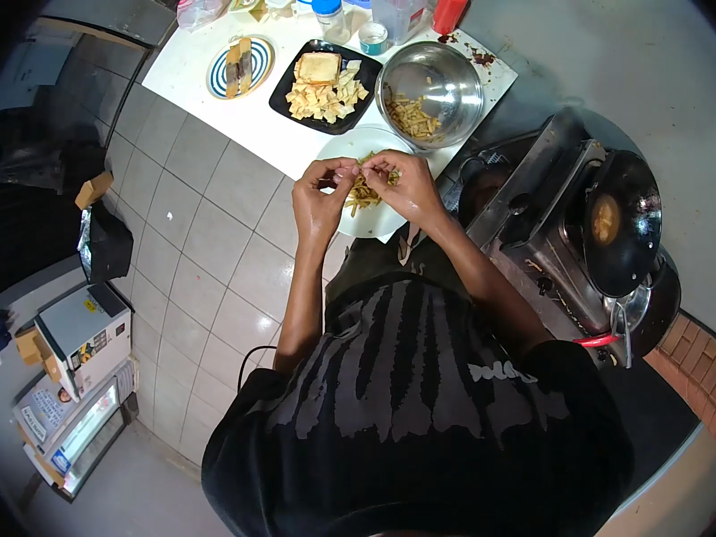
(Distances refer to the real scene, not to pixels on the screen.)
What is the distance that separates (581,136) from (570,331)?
0.588 metres

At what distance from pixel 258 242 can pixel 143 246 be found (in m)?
1.002

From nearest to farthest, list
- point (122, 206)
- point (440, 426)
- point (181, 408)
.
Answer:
point (440, 426), point (122, 206), point (181, 408)

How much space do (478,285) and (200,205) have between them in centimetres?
160.3

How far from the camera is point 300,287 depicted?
1.274ft

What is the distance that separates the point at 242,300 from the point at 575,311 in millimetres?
1625

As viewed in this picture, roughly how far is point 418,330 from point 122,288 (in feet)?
7.885

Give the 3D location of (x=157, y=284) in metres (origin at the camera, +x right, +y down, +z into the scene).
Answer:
(-1.455, 0.103, 1.600)

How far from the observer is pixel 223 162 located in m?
1.332

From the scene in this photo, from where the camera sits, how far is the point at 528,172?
569 millimetres

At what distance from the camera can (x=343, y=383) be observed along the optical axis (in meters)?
0.230

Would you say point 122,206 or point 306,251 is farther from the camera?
point 122,206

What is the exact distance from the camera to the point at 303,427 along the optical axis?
19.8 cm

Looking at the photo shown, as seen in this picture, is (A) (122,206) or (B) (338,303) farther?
(A) (122,206)

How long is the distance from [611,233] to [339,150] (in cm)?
67.4

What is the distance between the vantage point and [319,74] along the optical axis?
51.6 cm

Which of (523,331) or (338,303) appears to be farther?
(338,303)

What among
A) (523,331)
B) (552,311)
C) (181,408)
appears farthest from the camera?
(181,408)

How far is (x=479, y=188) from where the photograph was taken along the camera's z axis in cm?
113.2

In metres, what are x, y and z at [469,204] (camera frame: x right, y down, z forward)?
(0.508, -0.298, 1.166)

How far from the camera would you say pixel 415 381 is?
0.246 metres

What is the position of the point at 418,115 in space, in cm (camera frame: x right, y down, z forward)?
(12.3, -32.1, 50.3)

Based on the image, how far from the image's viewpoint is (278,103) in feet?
1.835
